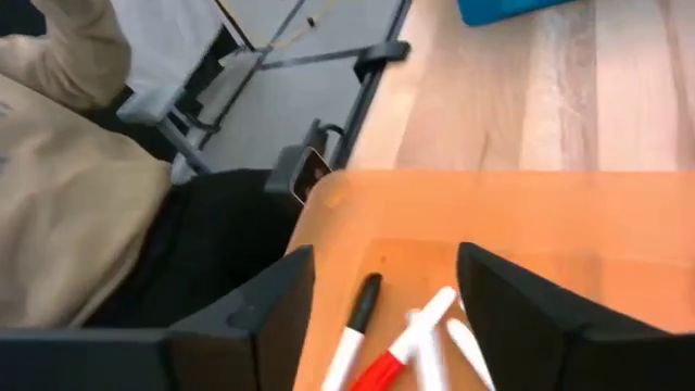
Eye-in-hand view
the point at (3, 118) depth estimate: 50.3 cm
the point at (514, 237) range from camera: 20.8 cm
camera depth of the point at (178, 41): 210.0 cm
the point at (597, 130) camera range: 23.5 cm
the point at (52, 77)–the point at (514, 237) distance: 70.9 cm
the point at (52, 77) compared to the point at (281, 108), nearer: The point at (52, 77)
the point at (351, 166) depth estimate: 31.0 cm
the point at (281, 108) ↔ the point at (3, 118) distance: 152.2 cm
